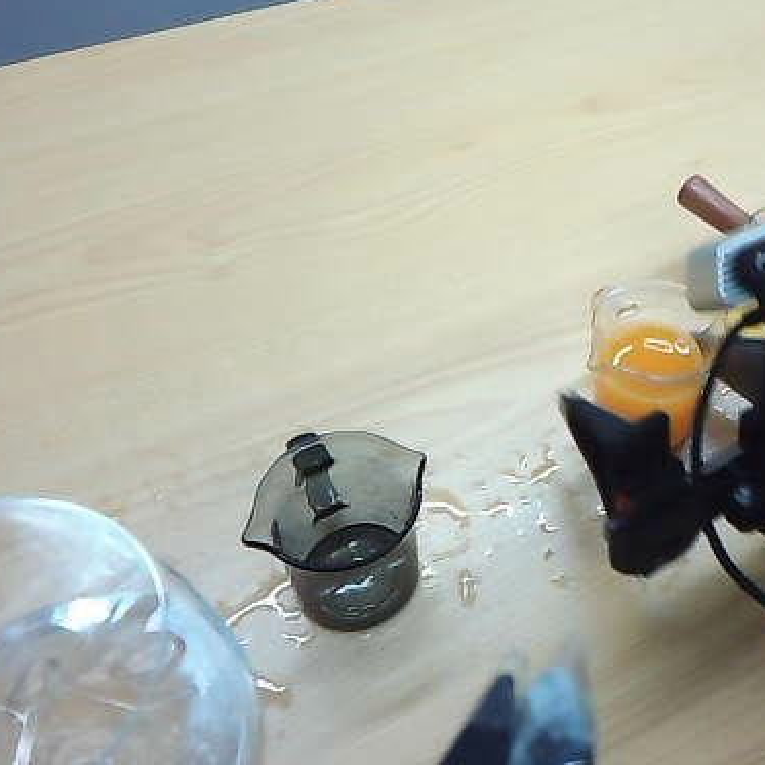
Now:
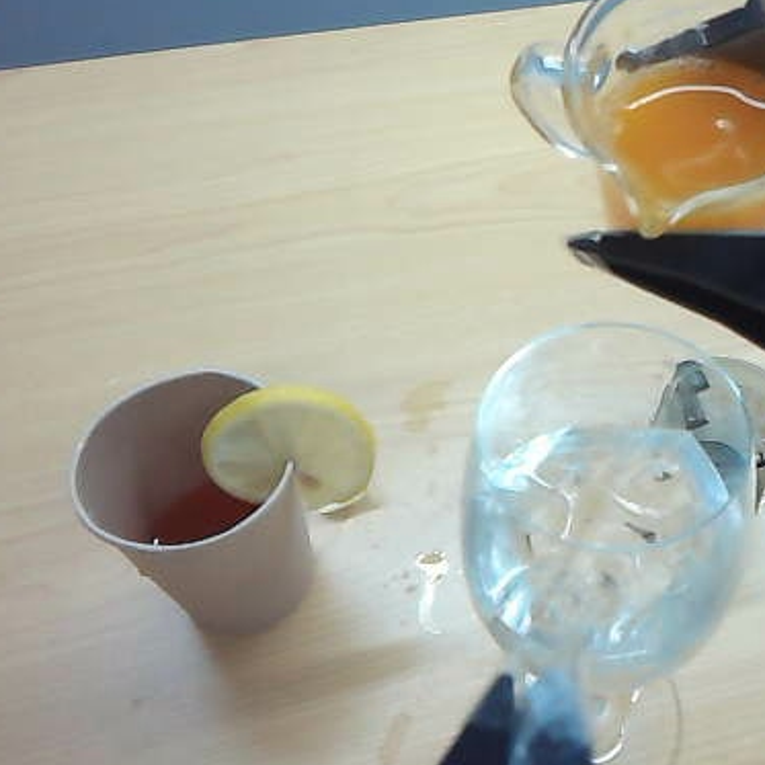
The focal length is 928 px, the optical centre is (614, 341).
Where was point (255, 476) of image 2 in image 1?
out of view
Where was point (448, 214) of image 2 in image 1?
[21, 301]
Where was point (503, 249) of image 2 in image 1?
[95, 333]
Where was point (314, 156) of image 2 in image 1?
out of view
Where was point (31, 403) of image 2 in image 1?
out of view
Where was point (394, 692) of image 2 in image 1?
out of view
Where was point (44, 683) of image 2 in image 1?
out of view
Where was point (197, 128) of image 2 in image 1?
out of view
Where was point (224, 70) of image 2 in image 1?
out of view
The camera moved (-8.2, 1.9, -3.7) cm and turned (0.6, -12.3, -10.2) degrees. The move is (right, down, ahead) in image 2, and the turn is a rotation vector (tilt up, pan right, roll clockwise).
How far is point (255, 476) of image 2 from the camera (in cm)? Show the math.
Same point in image 1: out of view, so can't triangulate
Depth by eye ≈ 33.4 cm
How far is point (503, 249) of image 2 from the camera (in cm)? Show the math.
Same point in image 1: (95, 333)
Lens distortion: small
Without the rotation = (95, 333) rotated by (-0.6, 12.3, 10.2) degrees = (339, 276)
Disparity in x = 339 − 503 = -164 px
Pixels from centre = 339 − 614 = -275 px
Depth = (focal length × move right − pixels from centre × move ahead) / disparity = (928 × (-8.2) − (-275) × (-3.7)) / (-164) = (-7609.6 − 1017.5) / (-164) = -8627.1 / (-164) = 52.6 cm
